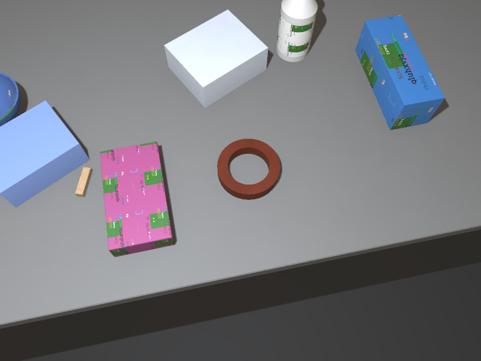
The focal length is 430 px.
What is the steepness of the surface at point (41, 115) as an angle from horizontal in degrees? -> 0
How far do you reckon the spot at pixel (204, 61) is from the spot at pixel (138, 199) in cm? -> 29.7
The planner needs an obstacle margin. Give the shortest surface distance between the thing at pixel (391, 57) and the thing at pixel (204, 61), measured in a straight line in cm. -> 20.0
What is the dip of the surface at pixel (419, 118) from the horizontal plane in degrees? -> 90
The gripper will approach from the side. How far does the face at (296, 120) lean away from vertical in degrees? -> 90
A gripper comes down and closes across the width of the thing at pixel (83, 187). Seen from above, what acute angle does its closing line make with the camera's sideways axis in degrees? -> 6
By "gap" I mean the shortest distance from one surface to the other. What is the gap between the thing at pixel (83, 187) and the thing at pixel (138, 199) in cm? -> 2.5
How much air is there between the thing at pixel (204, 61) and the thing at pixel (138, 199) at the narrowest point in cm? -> 13.0
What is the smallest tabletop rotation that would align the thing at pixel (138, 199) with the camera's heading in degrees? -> 13
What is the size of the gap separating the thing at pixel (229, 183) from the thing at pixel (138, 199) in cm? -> 9.7
